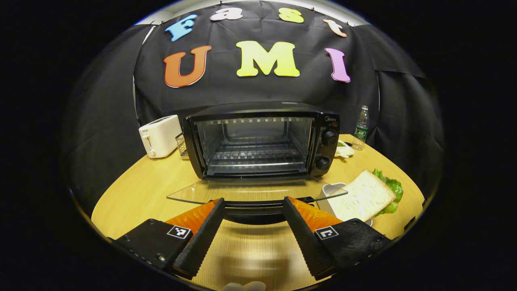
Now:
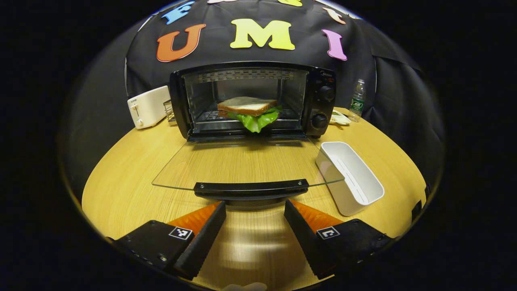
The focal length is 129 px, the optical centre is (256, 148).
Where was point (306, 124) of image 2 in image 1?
[310, 166]
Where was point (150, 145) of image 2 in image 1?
[164, 177]
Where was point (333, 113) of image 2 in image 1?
[338, 145]
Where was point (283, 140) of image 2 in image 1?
[289, 180]
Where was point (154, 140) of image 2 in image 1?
[168, 173]
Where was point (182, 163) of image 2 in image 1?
[199, 201]
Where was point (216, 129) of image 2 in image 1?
[228, 172]
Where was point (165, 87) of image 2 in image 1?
[176, 117]
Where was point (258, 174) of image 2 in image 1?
hidden
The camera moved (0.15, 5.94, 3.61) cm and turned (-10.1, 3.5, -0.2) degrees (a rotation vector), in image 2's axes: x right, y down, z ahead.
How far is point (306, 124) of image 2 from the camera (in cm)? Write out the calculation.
Same point in image 1: (310, 166)
Lens distortion: too large to triangulate
Depth ≈ 27.0 cm
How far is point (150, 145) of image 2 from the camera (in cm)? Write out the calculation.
Same point in image 1: (164, 177)
Lens distortion: too large to triangulate
Depth ≈ 29.0 cm
